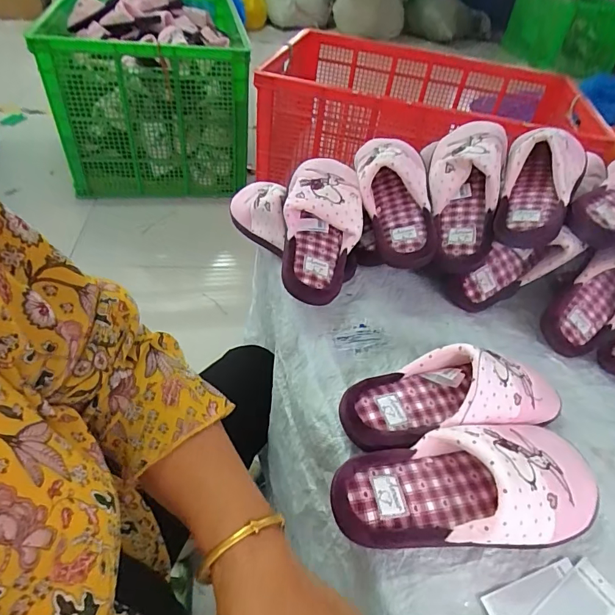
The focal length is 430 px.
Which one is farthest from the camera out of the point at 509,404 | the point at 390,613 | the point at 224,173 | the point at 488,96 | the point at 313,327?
the point at 488,96

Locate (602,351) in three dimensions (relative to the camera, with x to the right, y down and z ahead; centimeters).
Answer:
(37.7, 5.6, 54.8)

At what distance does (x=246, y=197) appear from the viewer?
65.5cm

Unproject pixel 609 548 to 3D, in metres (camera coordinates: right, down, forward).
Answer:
(0.267, 0.213, 0.380)

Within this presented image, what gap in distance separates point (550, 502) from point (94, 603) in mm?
331

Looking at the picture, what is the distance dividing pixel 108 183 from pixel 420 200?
4.109 feet

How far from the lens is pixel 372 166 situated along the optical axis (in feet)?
1.92

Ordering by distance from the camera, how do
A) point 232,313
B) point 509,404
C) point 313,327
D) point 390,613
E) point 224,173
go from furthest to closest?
point 224,173
point 232,313
point 313,327
point 509,404
point 390,613

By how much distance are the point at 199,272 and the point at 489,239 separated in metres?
0.98

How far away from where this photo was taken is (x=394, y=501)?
1.178ft

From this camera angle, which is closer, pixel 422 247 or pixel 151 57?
pixel 422 247

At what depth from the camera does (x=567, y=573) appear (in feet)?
1.18

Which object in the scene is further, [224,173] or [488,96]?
[488,96]

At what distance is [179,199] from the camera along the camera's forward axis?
62.51 inches

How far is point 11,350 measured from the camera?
208 mm

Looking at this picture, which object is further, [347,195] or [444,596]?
[347,195]

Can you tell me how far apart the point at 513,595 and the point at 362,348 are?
0.27 meters

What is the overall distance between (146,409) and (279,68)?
4.785 ft

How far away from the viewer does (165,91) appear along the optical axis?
1.32 m

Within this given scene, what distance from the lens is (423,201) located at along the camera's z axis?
1.920 ft

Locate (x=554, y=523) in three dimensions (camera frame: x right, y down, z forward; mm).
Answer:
(197, 172, 342)

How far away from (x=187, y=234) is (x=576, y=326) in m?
1.39

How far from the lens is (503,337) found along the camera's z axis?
1.828ft
